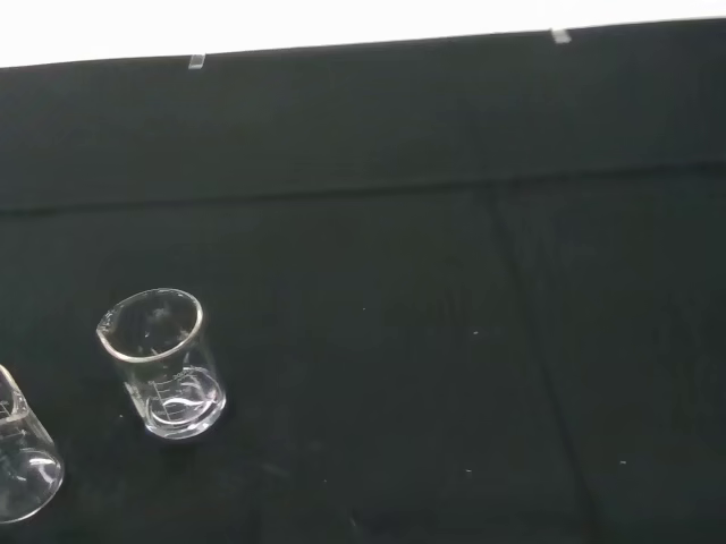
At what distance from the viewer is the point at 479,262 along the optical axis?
25.40 inches

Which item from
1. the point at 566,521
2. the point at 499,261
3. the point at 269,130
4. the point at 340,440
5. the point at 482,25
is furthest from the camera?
the point at 482,25

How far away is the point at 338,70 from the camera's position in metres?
0.924

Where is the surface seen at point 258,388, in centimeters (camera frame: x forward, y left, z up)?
(54.8, 8.6, -9.1)

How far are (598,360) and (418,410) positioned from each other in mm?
153

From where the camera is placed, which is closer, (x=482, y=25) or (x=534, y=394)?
(x=534, y=394)

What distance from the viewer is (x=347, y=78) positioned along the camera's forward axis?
35.74 inches

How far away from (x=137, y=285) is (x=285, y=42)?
50.3 centimetres

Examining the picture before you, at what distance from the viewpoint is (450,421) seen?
520mm

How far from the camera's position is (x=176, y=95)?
888 millimetres

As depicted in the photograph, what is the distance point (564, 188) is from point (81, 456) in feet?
1.691

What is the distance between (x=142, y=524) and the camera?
18.51 inches

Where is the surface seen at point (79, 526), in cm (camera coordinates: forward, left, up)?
(47.1, 19.3, -17.1)

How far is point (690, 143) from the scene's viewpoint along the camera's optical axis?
0.775m

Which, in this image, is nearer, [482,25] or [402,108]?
[402,108]

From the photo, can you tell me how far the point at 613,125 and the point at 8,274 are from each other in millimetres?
660

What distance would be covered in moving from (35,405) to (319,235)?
28.8 cm

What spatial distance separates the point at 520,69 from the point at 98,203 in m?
0.548

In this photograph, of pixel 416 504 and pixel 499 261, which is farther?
pixel 499 261

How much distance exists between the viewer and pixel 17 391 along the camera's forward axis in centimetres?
44.4

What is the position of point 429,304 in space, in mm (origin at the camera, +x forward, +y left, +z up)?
(607, -55, -28)

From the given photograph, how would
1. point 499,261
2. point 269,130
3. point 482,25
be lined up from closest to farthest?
point 499,261
point 269,130
point 482,25

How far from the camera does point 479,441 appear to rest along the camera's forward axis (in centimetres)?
50.6
